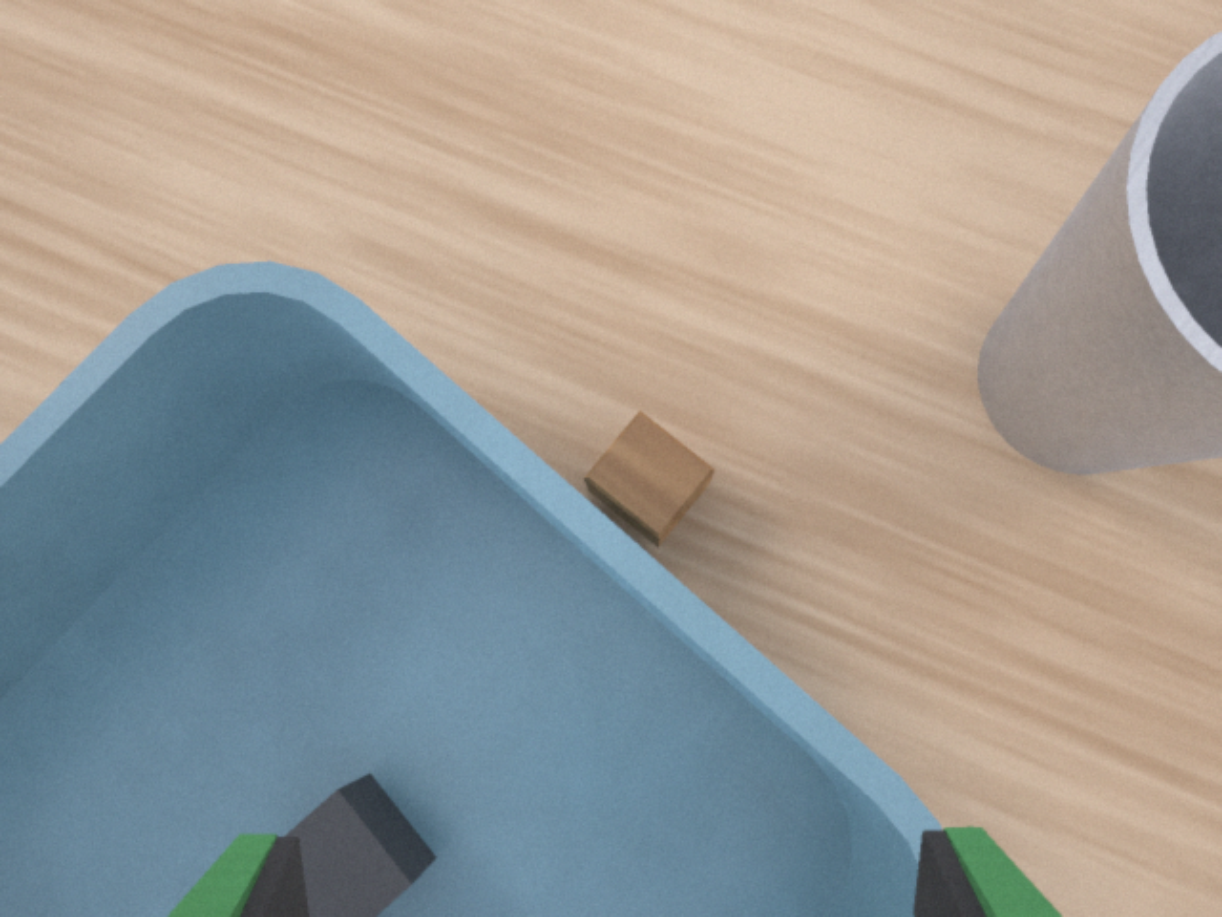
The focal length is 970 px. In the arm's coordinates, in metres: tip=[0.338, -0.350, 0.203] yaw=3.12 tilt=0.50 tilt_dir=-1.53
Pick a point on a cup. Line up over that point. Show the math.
Cup: at (1112, 306)
Where the gripper would land: (630, 732)
Error right in the picture: about 0.084 m
Error up in the picture: about 0.078 m
Picture right, in the arm's axes = (cos(yaw), sin(yaw)) = (cos(3.12), sin(3.12)) = (-1.000, 0.022)
Picture up, in the arm's axes = (-sin(yaw), cos(yaw)) = (-0.022, -1.000)
Move = error right * picture right + error up * picture up = 0.084 * (-1.000, 0.022) + 0.078 * (-0.022, -1.000) = (-0.086, -0.076) m
New position = tip + move = (0.338, -0.350) + (-0.086, -0.076) = (0.252, -0.426) m
Length of the move = sqrt((-0.086)^2 + (-0.076)^2) = 0.115 m
Lined up already (within 0.02 m)? 0.115 >= 0.02, so no
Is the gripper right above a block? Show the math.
Block: at (650, 478)
Where the gripper would land: (630, 732)
Error right in the picture: about 0.006 m
Error up in the picture: about 0.060 m
Picture right, in the arm's axes = (cos(yaw), sin(yaw)) = (cos(3.12), sin(3.12)) = (-1.000, 0.022)
Picture up, in the arm's axes = (-sin(yaw), cos(yaw)) = (-0.022, -1.000)
Move = error right * picture right + error up * picture up = 0.006 * (-1.000, 0.022) + 0.060 * (-0.022, -1.000) = (-0.007, -0.060) m
New position = tip + move = (0.338, -0.350) + (-0.007, -0.060) = (0.331, -0.410) m
Length of the move = sqrt((-0.007)^2 + (-0.060)^2) = 0.060 m
Lined up (within 0.02 m)? 0.060 >= 0.02, so no
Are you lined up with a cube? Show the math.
Cube: at (358, 853)
Where the gripper would land: (630, 732)
Error right in the picture: about -0.060 m
Error up in the picture: about -0.022 m
Picture right, in the arm's axes = (cos(yaw), sin(yaw)) = (cos(3.12), sin(3.12)) = (-1.000, 0.022)
Picture up, in the arm's axes = (-sin(yaw), cos(yaw)) = (-0.022, -1.000)
Move = error right * picture right + error up * picture up = -0.060 * (-1.000, 0.022) + (-0.022) * (-0.022, -1.000) = (0.060, 0.021) m
New position = tip + move = (0.338, -0.350) + (0.060, 0.021) = (0.398, -0.329) m
Length of the move = sqrt(0.060^2 + 0.021^2) = 0.064 m
Lined up (within 0.02 m)? 0.064 >= 0.02, so no
